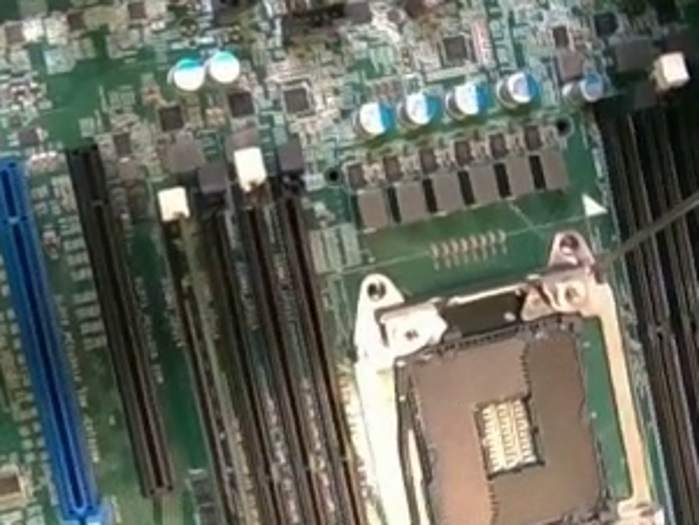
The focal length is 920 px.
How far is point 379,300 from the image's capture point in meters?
0.250

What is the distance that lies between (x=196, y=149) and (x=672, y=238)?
13.4cm

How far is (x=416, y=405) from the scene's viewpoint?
252 millimetres

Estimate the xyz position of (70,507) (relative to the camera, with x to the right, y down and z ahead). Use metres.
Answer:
(-0.069, 0.061, 0.219)

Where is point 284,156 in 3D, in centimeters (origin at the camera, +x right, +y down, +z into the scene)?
(-1.6, -2.6, 22.3)

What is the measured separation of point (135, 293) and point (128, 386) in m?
0.025

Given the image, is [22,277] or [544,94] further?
[544,94]

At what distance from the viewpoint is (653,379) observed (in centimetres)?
27.0

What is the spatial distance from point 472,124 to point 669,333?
0.082 m

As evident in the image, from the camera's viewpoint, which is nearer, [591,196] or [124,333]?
[124,333]

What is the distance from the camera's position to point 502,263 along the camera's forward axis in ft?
0.850

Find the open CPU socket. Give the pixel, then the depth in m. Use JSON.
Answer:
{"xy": [498, 440], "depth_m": 0.260}

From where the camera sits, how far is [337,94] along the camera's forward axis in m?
0.245

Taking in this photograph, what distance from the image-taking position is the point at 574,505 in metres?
0.265

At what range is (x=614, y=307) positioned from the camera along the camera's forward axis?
268 mm

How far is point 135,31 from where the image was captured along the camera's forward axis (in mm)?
230

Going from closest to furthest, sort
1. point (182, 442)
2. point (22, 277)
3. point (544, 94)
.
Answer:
1. point (22, 277)
2. point (182, 442)
3. point (544, 94)

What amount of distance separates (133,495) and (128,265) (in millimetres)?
60
